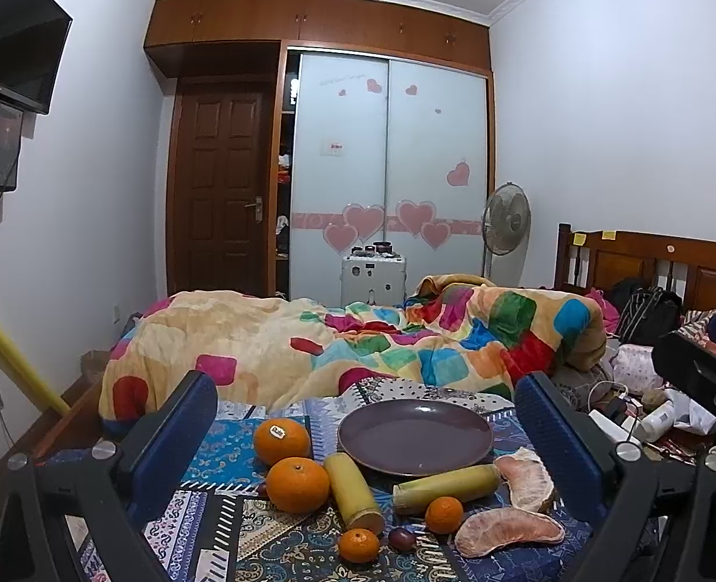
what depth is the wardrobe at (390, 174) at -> 231.0 centimeters
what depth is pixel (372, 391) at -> 64.5 centimeters
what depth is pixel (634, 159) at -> 119.1 centimeters
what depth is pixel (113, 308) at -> 186.7 centimeters
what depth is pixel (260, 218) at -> 276.1 centimeters
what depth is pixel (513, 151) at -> 216.8 centimeters
